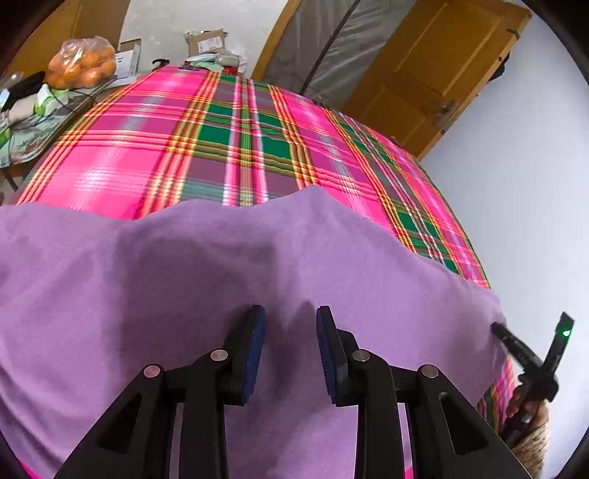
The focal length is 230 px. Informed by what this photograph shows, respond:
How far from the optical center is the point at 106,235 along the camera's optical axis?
4.02 inches

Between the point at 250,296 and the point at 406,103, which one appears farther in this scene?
the point at 406,103

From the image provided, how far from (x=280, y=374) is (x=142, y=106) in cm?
33.9

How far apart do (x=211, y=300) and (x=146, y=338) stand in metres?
0.043

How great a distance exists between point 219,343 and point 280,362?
35mm

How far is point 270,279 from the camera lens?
0.138m

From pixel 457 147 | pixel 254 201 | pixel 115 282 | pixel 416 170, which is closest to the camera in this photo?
pixel 115 282

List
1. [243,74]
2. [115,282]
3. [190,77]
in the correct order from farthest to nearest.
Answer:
1. [243,74]
2. [190,77]
3. [115,282]

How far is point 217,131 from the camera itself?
22.8 cm

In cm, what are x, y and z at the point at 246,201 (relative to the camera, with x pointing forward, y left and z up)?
(18.5, 3.9, 4.4)

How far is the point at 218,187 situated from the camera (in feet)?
0.596

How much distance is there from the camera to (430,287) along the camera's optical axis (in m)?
0.202

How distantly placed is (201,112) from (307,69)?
64.86 inches

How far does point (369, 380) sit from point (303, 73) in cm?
191.9

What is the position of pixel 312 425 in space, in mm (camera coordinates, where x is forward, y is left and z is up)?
(102, -11, -98)

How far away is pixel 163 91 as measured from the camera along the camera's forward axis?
24.7 centimetres

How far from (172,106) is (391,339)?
364 mm

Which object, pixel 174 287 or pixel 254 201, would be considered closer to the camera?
pixel 174 287

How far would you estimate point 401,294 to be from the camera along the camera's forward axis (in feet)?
0.597

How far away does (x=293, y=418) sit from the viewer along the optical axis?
3.98 inches

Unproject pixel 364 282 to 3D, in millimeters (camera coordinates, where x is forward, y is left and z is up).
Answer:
(171, -56, -22)

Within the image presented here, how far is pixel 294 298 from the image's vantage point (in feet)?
0.455

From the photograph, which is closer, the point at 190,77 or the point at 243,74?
the point at 190,77
